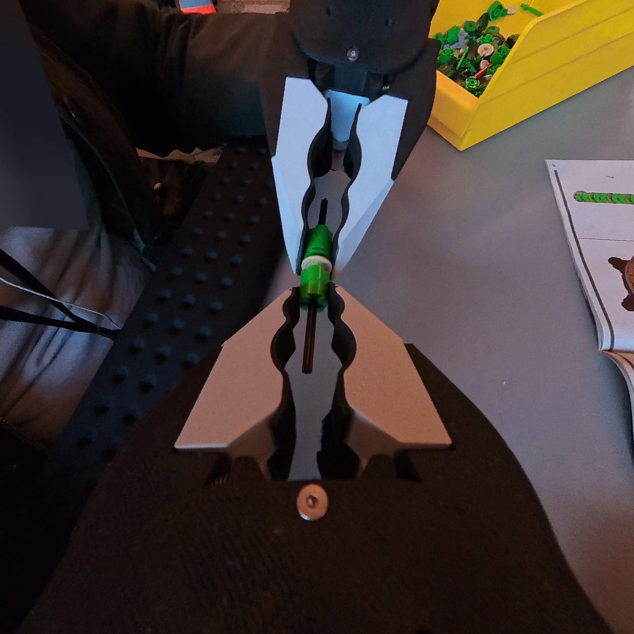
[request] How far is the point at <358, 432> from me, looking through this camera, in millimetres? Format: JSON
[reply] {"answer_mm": 69}
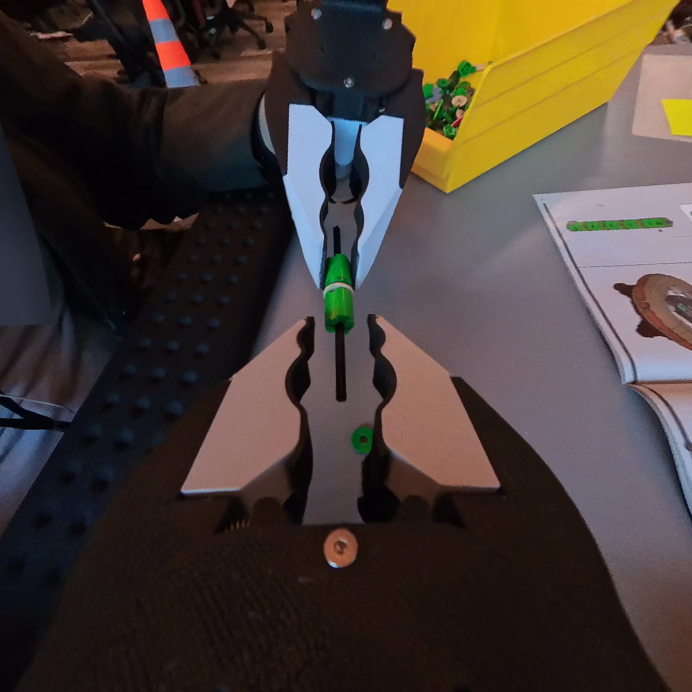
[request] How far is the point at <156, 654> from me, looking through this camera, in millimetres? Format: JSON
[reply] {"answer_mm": 40}
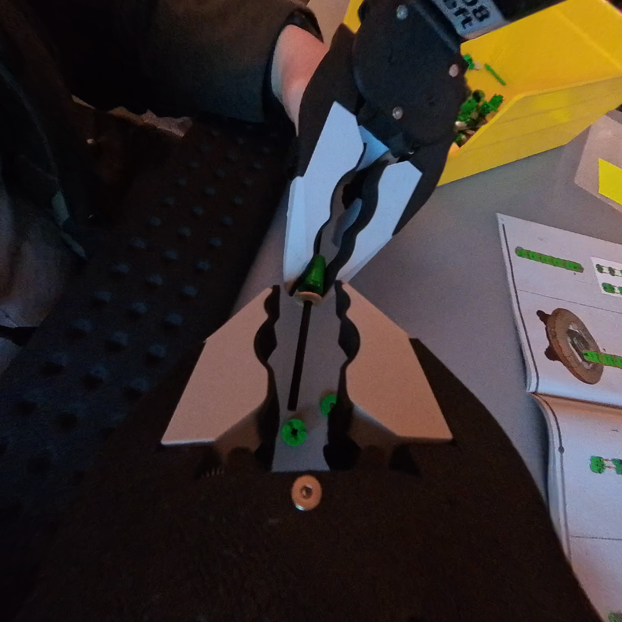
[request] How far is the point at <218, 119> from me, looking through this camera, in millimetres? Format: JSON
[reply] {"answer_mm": 240}
